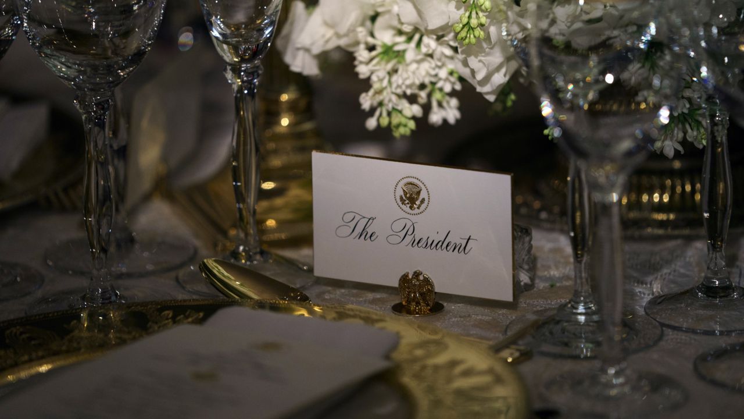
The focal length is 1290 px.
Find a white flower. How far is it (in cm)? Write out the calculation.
Position in the image: (487, 63)
Endpoints: (481, 93), (496, 25)
Span in pixels = √((496 - 481)² + (93 - 25)²) = 70 px
Real span ≈ 3.2 cm
Distance from the camera = focal length · real span / span in pixels = 1290 · 3.2 / 70 = 59.0 cm
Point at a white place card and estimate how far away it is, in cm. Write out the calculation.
Position in the image: (412, 224)
Endpoints: (313, 203), (512, 245)
Span in pixels = √((512 - 313)² + (245 - 203)²) = 203 px
Real span ≈ 9.2 cm
Distance from the camera = focal length · real span / span in pixels = 1290 · 9.2 / 203 = 58.5 cm
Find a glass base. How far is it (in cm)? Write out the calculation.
Position in the image: (582, 333)
Endpoints: (506, 333), (661, 334)
Span in pixels = √((661 - 506)² + (334 - 333)²) = 155 px
Real span ≈ 6.4 cm
Distance from the camera = focal length · real span / span in pixels = 1290 · 6.4 / 155 = 53.3 cm
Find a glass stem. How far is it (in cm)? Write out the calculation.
Position in the image: (97, 193)
Endpoints: (95, 93), (100, 304)
Span in pixels = √((100 - 95)² + (304 - 93)²) = 211 px
Real span ≈ 9.4 cm
Distance from the camera = focal length · real span / span in pixels = 1290 · 9.4 / 211 = 57.5 cm
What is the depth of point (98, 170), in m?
0.575
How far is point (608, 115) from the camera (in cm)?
46.8
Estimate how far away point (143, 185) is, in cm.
78.9
